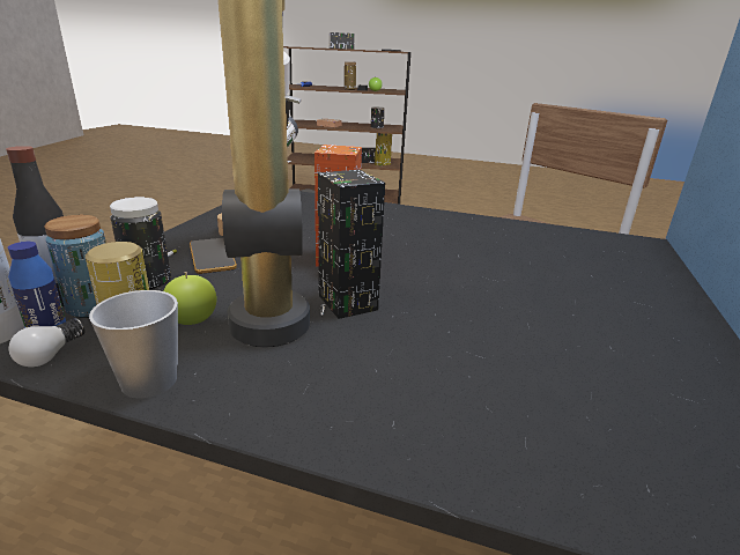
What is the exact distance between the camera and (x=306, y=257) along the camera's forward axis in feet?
3.009

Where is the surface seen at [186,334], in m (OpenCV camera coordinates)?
(-0.257, 0.080, 0.657)

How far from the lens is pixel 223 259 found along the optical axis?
871 millimetres

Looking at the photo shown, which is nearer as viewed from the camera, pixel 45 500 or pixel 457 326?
pixel 457 326

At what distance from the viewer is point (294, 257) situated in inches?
36.01

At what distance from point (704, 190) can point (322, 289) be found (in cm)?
78.7

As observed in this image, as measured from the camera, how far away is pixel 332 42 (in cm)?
246.0

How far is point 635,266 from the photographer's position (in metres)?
0.942

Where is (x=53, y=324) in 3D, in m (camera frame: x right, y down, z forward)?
(-0.430, 0.064, 0.637)

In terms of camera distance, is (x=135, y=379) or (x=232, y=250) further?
(x=232, y=250)

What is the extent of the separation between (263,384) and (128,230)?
13.69 inches

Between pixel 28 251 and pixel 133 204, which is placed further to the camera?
pixel 133 204

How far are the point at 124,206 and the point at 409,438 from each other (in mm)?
552

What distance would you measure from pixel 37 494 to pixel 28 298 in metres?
0.793

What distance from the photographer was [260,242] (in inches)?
22.96

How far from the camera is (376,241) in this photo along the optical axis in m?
0.684

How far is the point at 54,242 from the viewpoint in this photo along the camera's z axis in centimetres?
63.0

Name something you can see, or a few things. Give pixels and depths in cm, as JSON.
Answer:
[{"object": "jar", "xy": [71, 259], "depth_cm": 63.9}, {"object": "cup", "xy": [142, 346], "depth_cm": 50.0}, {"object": "phone", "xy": [211, 256], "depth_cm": 88.3}]
